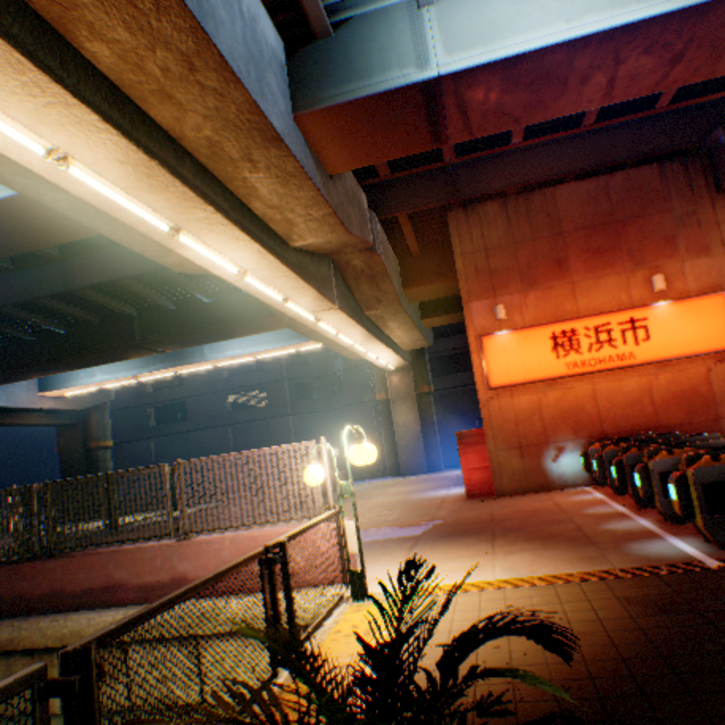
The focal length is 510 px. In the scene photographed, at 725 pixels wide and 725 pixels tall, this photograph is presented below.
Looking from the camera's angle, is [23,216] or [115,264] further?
[115,264]

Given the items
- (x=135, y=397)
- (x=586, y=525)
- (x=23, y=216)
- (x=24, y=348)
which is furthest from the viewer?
(x=135, y=397)

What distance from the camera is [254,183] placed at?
9149 millimetres

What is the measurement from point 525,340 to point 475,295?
2.05 meters

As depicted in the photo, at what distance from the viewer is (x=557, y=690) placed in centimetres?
171

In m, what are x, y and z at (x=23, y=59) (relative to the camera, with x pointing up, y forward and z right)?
(2.96, 5.25, -3.31)

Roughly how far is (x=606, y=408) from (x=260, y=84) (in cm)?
1186

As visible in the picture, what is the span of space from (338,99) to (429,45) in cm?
169

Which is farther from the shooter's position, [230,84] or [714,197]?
[714,197]

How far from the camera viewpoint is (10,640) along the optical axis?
811 cm

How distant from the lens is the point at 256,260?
1099cm

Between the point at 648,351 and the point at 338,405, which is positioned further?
the point at 338,405

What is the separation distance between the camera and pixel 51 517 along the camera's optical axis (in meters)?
8.71

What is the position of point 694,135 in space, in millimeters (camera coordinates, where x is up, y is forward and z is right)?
(6540, 14465, 9609)

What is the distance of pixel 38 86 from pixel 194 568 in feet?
21.6

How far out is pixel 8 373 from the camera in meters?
24.0

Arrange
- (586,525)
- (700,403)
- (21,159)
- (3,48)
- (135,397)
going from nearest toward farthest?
(3,48), (21,159), (586,525), (700,403), (135,397)

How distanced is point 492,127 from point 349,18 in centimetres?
319

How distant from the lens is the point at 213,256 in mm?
10226

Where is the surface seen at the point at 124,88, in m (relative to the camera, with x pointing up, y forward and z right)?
(3.42, 6.62, -2.96)

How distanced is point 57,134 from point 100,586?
261 inches

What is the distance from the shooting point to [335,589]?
673 cm

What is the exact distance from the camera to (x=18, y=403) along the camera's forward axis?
28.2 meters
